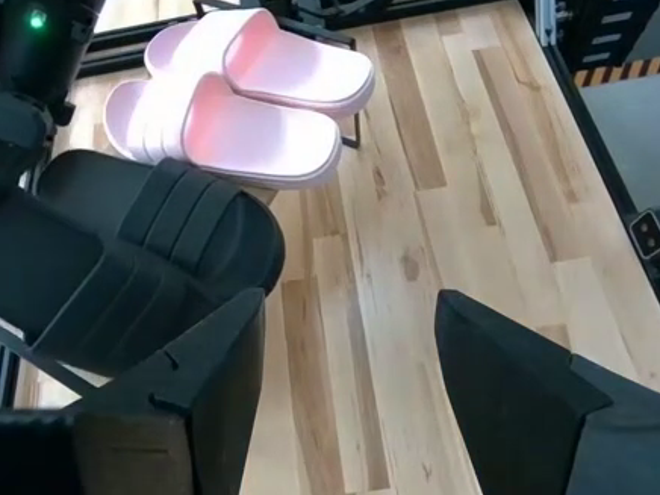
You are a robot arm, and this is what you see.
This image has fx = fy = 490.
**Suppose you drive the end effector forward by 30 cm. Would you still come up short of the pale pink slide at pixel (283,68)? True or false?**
True

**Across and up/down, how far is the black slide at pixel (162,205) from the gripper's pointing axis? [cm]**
Left by 14.2 cm / down by 6.8 cm

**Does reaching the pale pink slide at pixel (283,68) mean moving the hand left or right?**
Left

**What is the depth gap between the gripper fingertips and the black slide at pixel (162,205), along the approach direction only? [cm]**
30.6 cm

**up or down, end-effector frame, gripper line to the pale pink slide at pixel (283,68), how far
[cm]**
Up by 3.9 cm

